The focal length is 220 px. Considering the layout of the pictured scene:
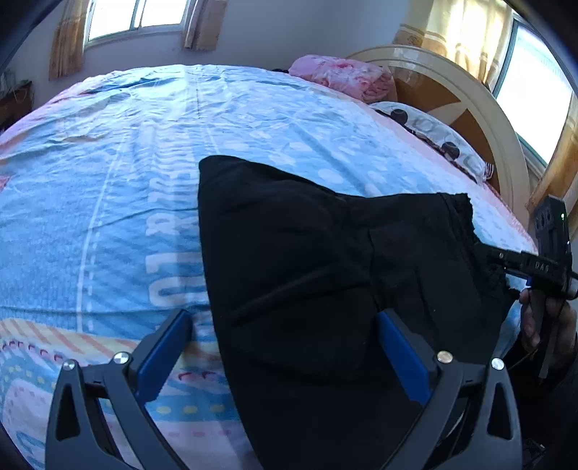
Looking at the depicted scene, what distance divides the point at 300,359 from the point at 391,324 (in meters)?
0.04

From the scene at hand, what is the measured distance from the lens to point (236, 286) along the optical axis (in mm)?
101

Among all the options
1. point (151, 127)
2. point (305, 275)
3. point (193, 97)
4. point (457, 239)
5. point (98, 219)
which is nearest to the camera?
point (305, 275)

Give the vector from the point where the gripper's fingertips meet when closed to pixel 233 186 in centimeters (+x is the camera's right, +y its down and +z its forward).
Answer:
(-3.0, -7.3, 0.1)

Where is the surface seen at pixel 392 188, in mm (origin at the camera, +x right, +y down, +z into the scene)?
(150, -80, 268)

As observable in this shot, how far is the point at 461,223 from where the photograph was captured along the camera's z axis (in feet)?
0.57

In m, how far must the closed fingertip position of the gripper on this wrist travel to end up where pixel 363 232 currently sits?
0.07

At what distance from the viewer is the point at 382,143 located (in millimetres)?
436

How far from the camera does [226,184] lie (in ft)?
0.44

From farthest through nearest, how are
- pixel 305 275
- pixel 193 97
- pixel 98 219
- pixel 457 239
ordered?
pixel 193 97 > pixel 457 239 > pixel 98 219 > pixel 305 275

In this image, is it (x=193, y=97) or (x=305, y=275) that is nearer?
(x=305, y=275)

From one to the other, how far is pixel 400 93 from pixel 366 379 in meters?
1.57

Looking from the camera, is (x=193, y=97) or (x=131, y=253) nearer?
(x=131, y=253)

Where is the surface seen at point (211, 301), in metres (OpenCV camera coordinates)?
(-0.035, 0.026, 0.101)

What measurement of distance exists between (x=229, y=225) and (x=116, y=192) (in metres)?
0.13

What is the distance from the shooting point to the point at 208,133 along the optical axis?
0.25 meters

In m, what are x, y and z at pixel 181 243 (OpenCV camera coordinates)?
(-0.066, -0.003, 0.134)

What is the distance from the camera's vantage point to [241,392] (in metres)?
0.08

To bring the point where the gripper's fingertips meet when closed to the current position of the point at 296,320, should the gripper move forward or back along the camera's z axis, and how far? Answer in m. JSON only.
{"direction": "back", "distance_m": 0.038}

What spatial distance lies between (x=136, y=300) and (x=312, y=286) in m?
0.10

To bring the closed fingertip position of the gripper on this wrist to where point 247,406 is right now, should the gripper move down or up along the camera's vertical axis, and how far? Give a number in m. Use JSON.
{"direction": "down", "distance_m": 0.036}

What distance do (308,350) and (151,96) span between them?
0.52 m

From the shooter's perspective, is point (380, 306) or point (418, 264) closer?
point (380, 306)

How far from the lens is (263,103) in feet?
1.26

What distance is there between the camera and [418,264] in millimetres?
134

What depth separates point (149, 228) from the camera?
0.439ft

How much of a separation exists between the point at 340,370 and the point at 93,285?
146 millimetres
